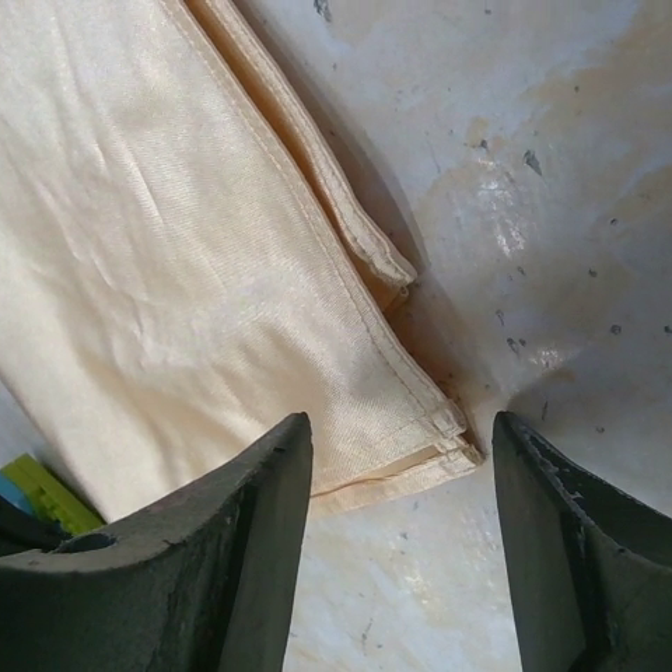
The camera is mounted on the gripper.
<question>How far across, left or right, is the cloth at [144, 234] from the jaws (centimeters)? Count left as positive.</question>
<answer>+8.5</answer>
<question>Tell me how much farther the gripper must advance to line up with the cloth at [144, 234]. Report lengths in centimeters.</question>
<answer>7.2</answer>
